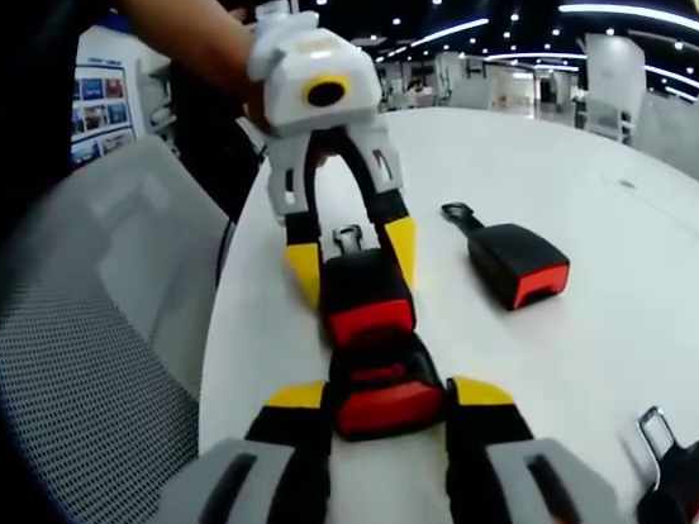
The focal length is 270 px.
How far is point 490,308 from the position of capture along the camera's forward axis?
0.506 ft

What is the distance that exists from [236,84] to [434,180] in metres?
0.285

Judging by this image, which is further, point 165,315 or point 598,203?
point 598,203

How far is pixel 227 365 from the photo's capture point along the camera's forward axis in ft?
0.534

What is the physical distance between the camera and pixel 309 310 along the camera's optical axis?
19.2cm

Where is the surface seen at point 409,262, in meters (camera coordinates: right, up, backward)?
(0.041, 0.000, -0.182)

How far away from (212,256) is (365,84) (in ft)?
0.852

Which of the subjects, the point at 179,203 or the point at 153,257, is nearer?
the point at 153,257

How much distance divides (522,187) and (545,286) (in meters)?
0.221

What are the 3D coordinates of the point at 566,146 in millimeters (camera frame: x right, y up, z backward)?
(531, 298, -457)

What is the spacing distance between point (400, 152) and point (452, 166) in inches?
6.07

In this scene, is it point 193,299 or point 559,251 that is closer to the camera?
point 559,251

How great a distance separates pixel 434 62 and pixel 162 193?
662.3 centimetres

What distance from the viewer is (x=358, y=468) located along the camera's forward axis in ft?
0.314

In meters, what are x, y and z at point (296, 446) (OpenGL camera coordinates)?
(-0.017, -0.052, -0.063)

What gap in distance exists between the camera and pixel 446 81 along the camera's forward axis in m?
4.796

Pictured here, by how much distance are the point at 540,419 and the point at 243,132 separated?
1182 mm

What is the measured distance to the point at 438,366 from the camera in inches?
5.20

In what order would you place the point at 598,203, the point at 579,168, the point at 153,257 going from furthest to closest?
the point at 579,168, the point at 598,203, the point at 153,257

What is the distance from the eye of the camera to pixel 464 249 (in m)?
0.211

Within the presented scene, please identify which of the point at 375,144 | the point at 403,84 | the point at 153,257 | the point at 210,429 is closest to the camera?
the point at 210,429

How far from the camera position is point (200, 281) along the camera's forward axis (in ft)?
0.839

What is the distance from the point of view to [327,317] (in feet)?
0.459
